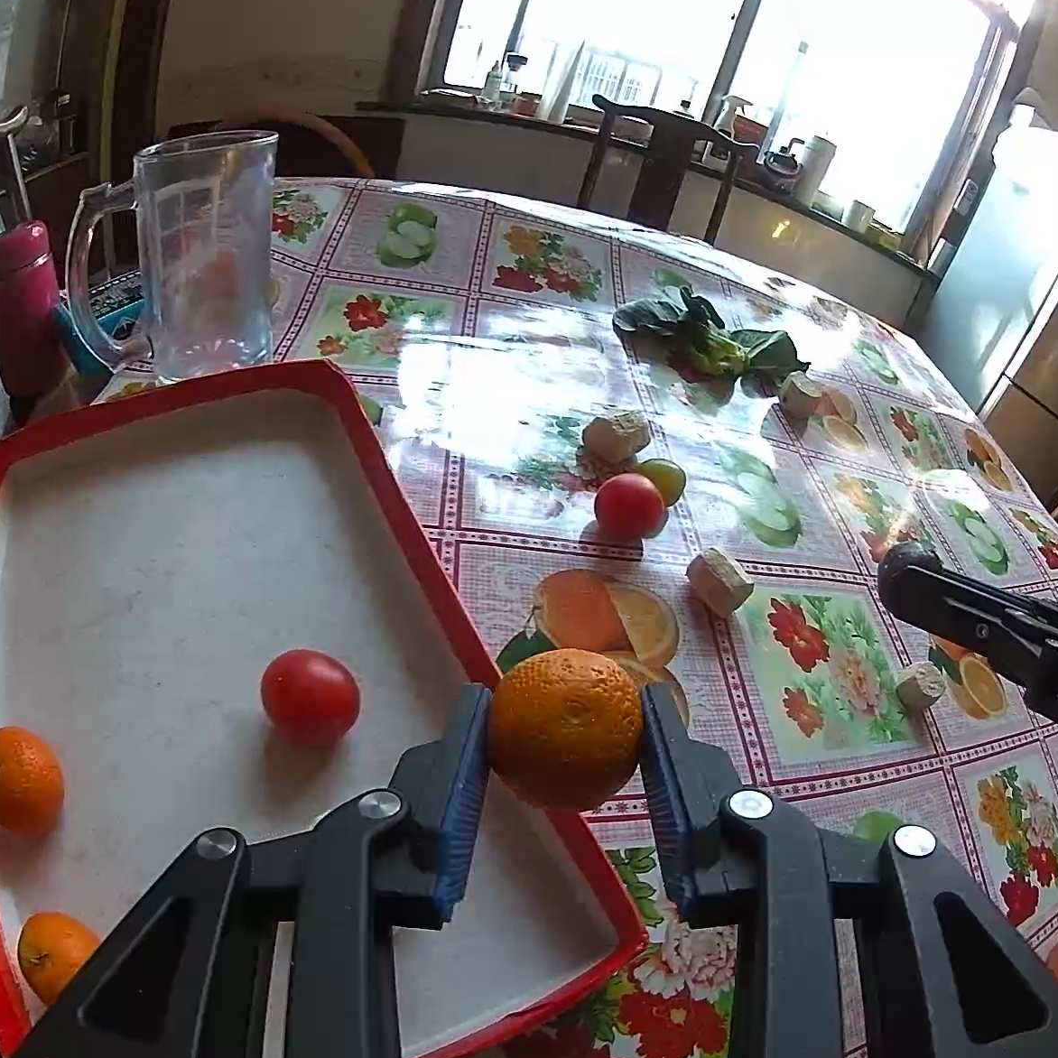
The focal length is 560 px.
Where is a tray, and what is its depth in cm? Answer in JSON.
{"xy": [151, 544], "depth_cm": 19.4}
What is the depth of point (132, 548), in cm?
19.0
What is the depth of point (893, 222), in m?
1.40
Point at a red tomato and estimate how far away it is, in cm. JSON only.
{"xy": [307, 691], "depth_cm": 15.3}
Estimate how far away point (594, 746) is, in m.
0.10
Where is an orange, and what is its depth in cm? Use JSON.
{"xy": [562, 736], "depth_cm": 10.1}
